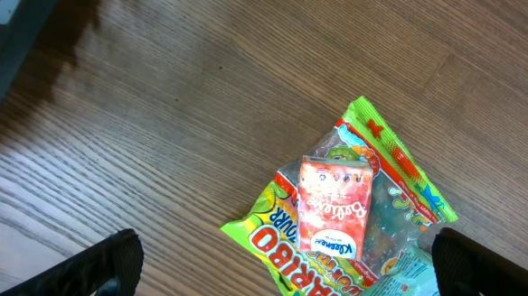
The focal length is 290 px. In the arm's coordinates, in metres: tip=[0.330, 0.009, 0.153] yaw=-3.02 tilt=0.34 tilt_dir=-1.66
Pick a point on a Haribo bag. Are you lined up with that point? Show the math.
Haribo bag: pixel (319, 277)
Going straight down, the gripper lands at: (275, 155)
Gap right in the picture ~ 0.037 m
Gap up in the picture ~ -0.100 m
Picture right, in the arm's axes = (cos(yaw), sin(yaw)) = (cos(-3.02), sin(-3.02)) = (-0.993, -0.121)
Picture up, in the arm's axes = (-sin(yaw), cos(yaw)) = (0.121, -0.993)
Move = gap right * picture right + gap up * picture up = 0.037 * (-0.993, -0.121) + (-0.100) * (0.121, -0.993) = (-0.049, 0.095) m
Target = tip + move = (0.330, 0.009) + (-0.049, 0.095) = (0.281, 0.104) m
Distance to move = sqrt((-0.049)**2 + 0.095**2) = 0.107 m
Lined up (within 0.02 m)? 0.107 >= 0.02, so no
